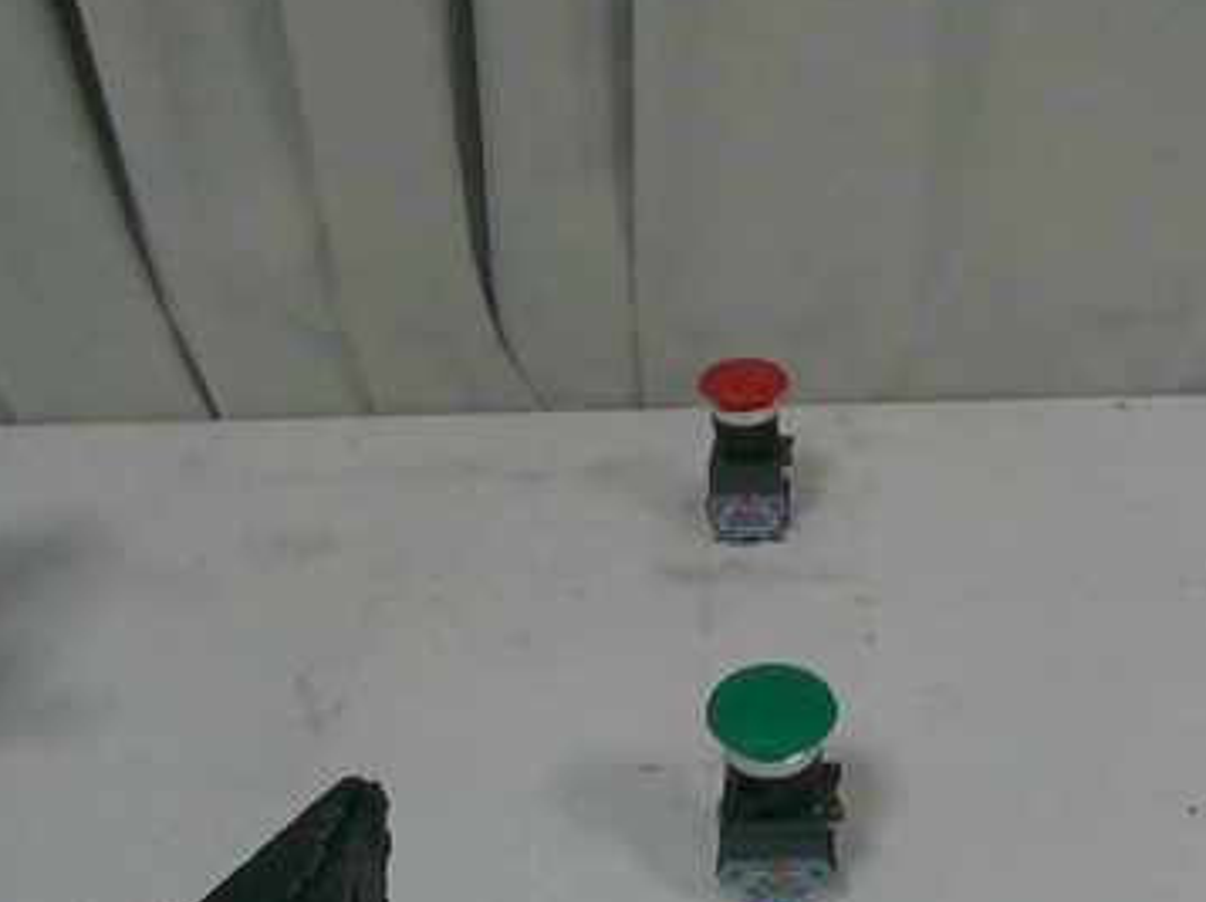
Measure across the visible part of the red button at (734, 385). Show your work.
Real size ≈ 3.6 cm
Edge pixels: (700, 385), (785, 385)
Size in the image = 785 - 700 = 85 px
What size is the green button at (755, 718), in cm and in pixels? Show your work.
Real size ≈ 3.6 cm
Edge pixels: (716, 738), (825, 684)
Size in the image = √((825 - 716)² + (738 - 684)²) = 122 px
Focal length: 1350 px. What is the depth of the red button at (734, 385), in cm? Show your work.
Depth = focal length × real size / size in the image = 1350 × 3.6 / 85 = 57.2 cm
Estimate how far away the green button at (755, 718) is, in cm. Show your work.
Depth = focal length × real size / size in the image = 1350 × 3.6 / 122 = 39.8 cm
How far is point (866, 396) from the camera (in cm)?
70.6
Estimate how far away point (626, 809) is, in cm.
46.3
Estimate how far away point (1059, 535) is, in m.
0.600
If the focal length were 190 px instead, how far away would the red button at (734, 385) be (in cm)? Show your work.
Depth = focal length × real size / size in the image = 190 × 3.6 / 85 = 8.0 cm
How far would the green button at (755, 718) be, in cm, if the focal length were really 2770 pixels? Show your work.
Depth = focal length × real size / size in the image = 2770 × 3.6 / 122 = 81.7 cm
